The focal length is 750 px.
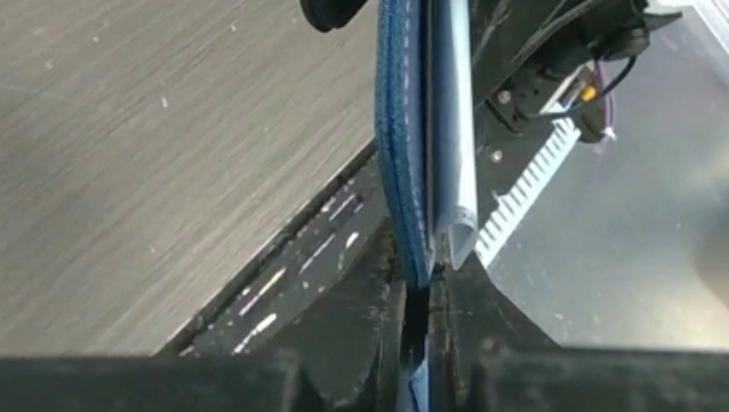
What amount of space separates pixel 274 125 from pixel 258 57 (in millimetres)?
52

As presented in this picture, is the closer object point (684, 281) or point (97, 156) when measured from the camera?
point (97, 156)

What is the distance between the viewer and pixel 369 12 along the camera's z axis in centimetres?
60.0

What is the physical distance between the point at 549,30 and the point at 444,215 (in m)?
0.06

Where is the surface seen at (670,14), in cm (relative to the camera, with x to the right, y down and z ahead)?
(23.9, -14.8, 55.4)

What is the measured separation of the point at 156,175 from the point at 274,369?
0.47 meters

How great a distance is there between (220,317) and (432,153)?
38.8 cm

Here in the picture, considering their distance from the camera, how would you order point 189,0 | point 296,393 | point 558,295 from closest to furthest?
point 296,393, point 189,0, point 558,295

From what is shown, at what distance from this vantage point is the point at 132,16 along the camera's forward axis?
500 millimetres

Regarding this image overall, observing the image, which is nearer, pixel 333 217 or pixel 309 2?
pixel 309 2

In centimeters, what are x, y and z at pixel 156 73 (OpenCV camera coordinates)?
(-13.6, -8.8, 50.1)

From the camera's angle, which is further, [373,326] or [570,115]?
[570,115]

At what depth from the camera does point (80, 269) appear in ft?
1.49

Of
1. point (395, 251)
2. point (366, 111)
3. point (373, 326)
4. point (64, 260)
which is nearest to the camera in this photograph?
point (373, 326)

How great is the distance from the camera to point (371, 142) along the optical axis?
572 mm

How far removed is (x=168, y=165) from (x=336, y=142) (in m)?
0.12

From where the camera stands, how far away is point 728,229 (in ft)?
2.51

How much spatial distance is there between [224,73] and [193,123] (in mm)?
44

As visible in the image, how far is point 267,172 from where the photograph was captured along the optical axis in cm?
52.4

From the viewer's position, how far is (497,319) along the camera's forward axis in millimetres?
92

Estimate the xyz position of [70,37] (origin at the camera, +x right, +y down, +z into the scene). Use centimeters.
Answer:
(-18.4, -10.7, 47.8)

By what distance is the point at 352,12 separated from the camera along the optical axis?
0.16 m

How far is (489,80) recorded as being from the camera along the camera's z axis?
150mm
